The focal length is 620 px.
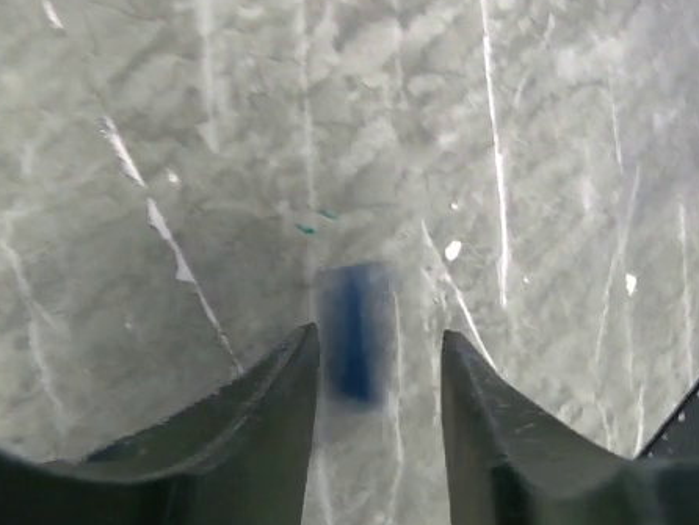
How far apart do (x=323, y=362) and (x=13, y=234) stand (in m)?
0.087

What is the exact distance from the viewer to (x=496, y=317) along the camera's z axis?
0.222 meters

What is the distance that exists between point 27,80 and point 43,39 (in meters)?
0.011

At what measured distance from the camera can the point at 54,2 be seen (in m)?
0.150

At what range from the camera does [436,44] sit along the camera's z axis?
0.210m

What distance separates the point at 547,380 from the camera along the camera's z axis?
23.7 cm

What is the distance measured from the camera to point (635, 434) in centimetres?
26.8

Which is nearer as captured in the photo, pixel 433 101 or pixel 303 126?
pixel 303 126

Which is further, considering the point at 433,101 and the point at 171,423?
the point at 433,101

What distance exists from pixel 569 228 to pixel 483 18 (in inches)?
3.51

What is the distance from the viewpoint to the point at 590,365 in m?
0.251

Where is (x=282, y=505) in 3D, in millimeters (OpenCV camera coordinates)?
(-11, 42, 107)

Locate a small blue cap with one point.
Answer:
(356,333)

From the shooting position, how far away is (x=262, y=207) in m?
0.176

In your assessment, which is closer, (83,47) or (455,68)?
(83,47)

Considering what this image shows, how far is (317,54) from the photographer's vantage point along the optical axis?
186 millimetres

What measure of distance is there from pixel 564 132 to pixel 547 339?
84 millimetres

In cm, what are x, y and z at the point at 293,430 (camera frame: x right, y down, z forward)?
(-1.0, 3.1, 11.5)
